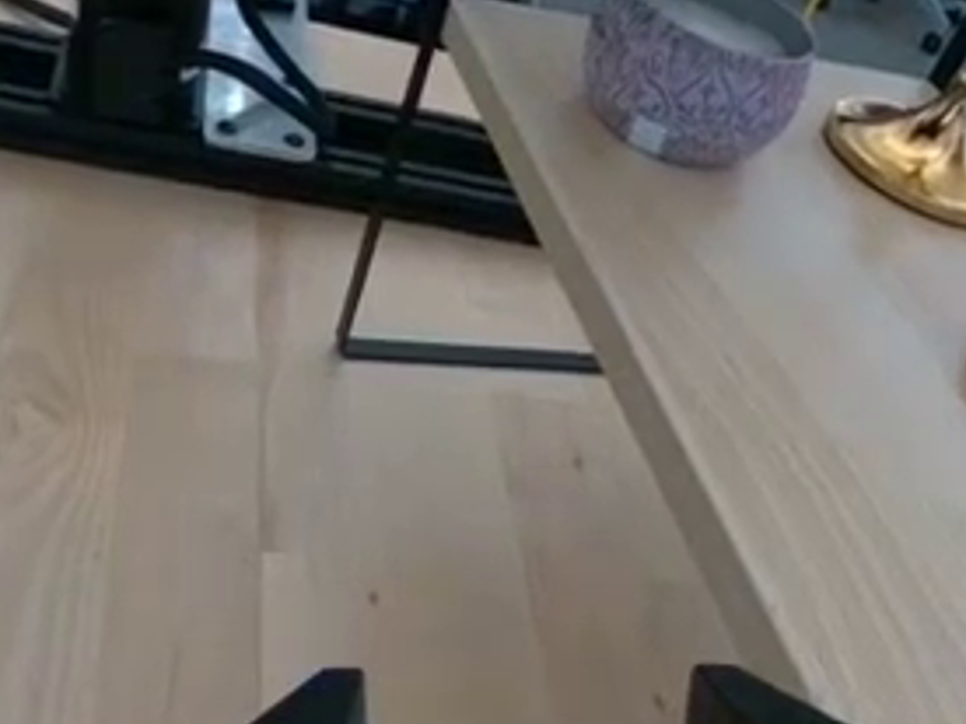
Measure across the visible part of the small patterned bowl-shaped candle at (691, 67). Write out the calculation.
True size ≈ 6.0 cm
Edges: (590, 34), (799, 103)
Size in pixels = √((799 - 590)² + (103 - 34)²) = 220 px
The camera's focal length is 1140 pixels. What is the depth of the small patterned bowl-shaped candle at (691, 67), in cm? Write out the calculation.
Depth = focal length · true size / size in pixels = 1140 · 6.0 / 220 = 31.1 cm
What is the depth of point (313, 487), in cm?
40.0
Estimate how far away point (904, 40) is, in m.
3.204
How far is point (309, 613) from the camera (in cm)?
36.2
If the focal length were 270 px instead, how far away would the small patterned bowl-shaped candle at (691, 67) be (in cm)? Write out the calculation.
Depth = focal length · true size / size in pixels = 270 · 6.0 / 220 = 7.4 cm
